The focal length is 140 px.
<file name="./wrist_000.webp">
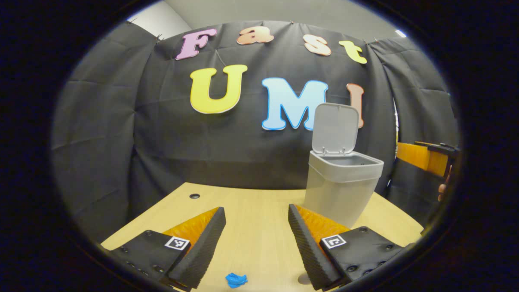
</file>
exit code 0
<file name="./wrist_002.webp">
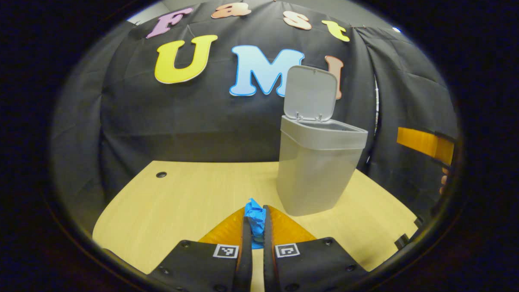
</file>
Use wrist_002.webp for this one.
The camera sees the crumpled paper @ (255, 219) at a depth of 10.5 centimetres.
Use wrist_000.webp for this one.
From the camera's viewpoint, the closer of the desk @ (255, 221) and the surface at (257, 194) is the desk @ (255, 221).
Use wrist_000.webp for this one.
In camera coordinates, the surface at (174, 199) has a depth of 53.9 centimetres.
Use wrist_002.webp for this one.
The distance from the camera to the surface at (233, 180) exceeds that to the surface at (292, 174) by 20.6 centimetres.
